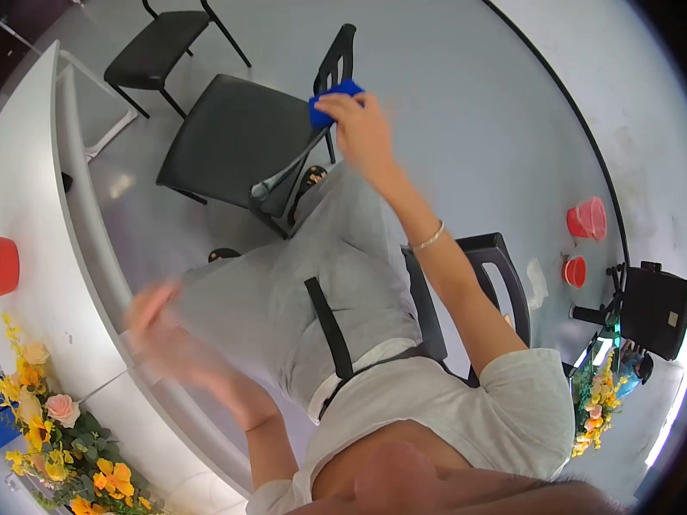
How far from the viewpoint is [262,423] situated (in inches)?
13.61

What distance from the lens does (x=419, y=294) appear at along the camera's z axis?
0.673 m

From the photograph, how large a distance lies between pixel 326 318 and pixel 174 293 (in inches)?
15.98

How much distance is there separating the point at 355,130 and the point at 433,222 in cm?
16.0

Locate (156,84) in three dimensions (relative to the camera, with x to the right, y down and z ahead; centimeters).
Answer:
(-60.7, -59.6, 57.9)

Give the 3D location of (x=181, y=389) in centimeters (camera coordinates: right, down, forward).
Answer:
(-34.9, 29.4, 44.9)

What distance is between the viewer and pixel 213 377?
21.6 centimetres

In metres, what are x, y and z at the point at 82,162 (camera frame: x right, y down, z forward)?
(-0.703, -0.271, 0.416)

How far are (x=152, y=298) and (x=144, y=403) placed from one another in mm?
351

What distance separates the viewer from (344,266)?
576 mm

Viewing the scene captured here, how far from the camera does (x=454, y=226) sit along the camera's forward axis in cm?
162.4

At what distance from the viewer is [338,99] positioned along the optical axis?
0.324m

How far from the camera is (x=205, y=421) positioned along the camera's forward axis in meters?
0.468

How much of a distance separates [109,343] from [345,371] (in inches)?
17.21

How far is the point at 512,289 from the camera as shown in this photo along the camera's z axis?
1.332ft

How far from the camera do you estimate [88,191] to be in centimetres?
42.5

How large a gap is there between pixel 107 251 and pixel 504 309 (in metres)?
0.869
